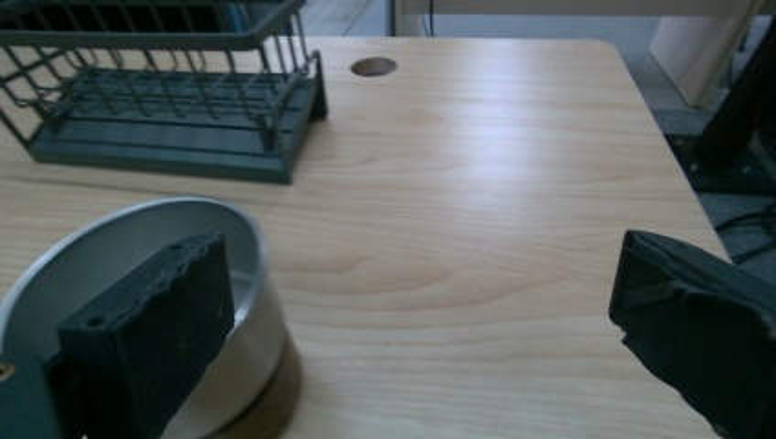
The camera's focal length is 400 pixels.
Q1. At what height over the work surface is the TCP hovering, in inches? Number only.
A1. 3.7

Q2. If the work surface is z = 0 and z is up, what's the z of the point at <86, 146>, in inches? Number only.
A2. 0.6

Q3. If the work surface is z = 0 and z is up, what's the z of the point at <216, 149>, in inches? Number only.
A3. 0.7

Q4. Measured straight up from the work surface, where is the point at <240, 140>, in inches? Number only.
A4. 0.8

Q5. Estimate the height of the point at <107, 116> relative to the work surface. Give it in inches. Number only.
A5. 1.0

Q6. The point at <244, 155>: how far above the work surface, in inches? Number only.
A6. 0.6

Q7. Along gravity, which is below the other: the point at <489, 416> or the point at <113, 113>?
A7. point at <489, 416>

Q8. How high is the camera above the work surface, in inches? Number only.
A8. 7.0

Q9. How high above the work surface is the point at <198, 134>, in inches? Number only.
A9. 0.9

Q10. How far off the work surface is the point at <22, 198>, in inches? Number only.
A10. 0.0

